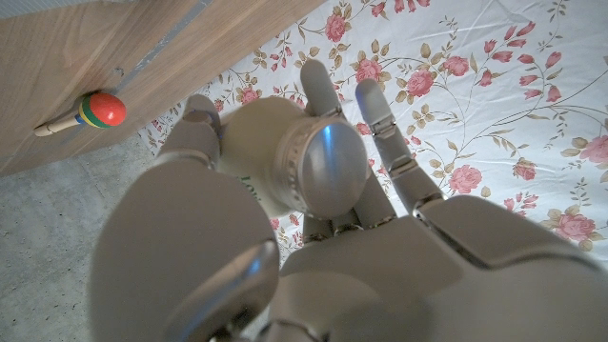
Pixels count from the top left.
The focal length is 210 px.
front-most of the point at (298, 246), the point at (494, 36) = point at (494, 36)
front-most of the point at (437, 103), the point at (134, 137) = point at (437, 103)
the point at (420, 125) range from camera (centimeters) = 47.4
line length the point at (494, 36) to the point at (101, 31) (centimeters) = 59.5
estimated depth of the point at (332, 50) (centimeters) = 49.2
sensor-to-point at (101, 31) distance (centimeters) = 26.8
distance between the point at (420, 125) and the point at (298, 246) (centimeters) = 52.6
